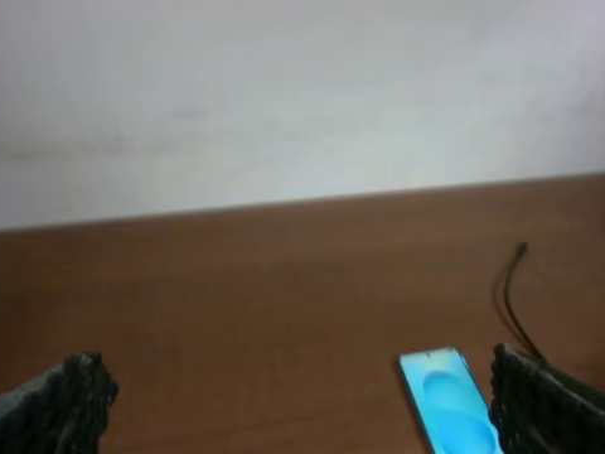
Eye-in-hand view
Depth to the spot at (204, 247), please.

~61.0 centimeters

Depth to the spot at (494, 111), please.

~66.2 centimeters

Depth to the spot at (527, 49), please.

~60.7 centimeters

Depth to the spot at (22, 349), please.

~46.6 centimeters

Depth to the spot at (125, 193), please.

~64.9 centimeters

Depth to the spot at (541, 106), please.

~66.9 centimeters

